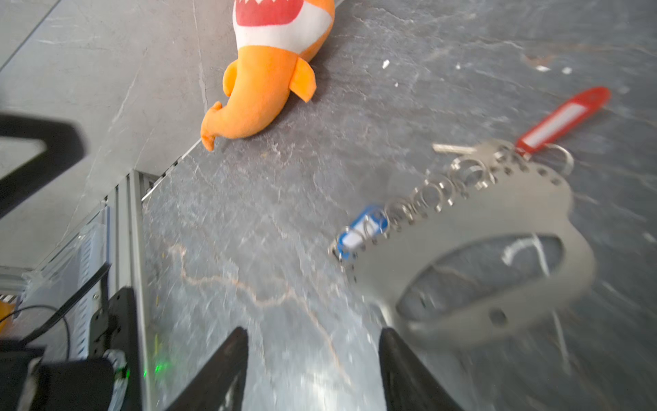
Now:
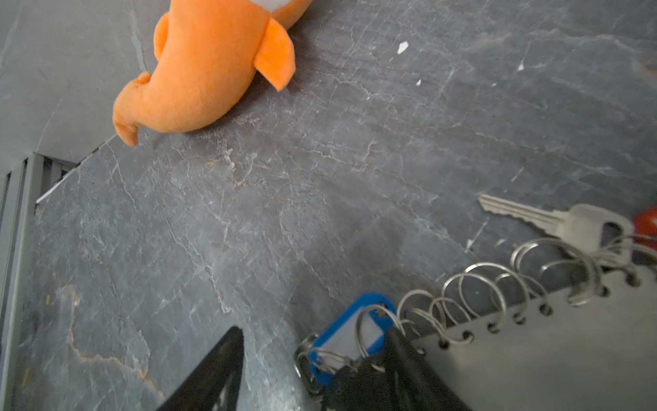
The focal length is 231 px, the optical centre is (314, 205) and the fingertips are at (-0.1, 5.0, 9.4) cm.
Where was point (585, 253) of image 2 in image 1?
[488, 163]
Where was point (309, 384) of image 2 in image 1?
[338, 259]
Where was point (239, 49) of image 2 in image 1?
[280, 79]
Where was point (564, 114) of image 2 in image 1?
[482, 91]
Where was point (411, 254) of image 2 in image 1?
[394, 184]
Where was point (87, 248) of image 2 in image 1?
[185, 220]
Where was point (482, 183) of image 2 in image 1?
[435, 138]
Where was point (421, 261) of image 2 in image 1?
[400, 186]
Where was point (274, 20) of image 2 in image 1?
[300, 58]
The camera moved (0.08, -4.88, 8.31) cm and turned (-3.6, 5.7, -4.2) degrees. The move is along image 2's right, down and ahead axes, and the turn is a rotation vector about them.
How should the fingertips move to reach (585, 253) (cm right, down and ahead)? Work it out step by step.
Match in image 1: (488, 163)
Lens distortion: small
Without the rotation = (488, 163) rotated by (3.6, -5.7, 4.2) degrees = (459, 163)
Shift in x = 459 - 585 = -126 px
Pixels from centre = 459 - 314 = 145 px
Depth = (focal length * move right - pixels from centre * move ahead) / shift = (231 * 0.08 - 145 * 8.31) / (-126) = (18.48 - 1204.95) / (-126) = -1186.47 / (-126) = 9.4 cm
Right of the camera ≈ 11.1 cm
Down from the camera ≈ 1.8 cm
Offset = (right, down, depth) - fingertips = (11.1, 1.8, 9.4) - (-0.1, 5.0, 9.4) = (11.2, -3.2, 0.0) cm
Would closing now pinch that exact spot? no
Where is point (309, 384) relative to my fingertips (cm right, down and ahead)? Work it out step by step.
Match in image 1: (338, 259)
Lens distortion: small
Without the rotation = (338, 259) rotated by (3.6, -5.7, 4.2) degrees = (311, 244)
Shift in y = 244 - 384 = -140 px
Pixels from centre = 244 - 205 = 39 px
Depth = (focal length * move down - pixels from centre * move ahead) / shift = (231 * (-4.88) - 39 * 8.31) / (-140) = (-1127.28 - 324.09) / (-140) = -1451.37 / (-140) = 10.4 cm
Right of the camera ≈ -0.2 cm
Down from the camera ≈ 7.5 cm
Offset = (right, down, depth) - fingertips = (-0.2, 7.5, 10.4) - (-0.1, 5.0, 9.4) = (-0.1, 2.5, 1.0) cm
Would closing now pinch that exact spot? no
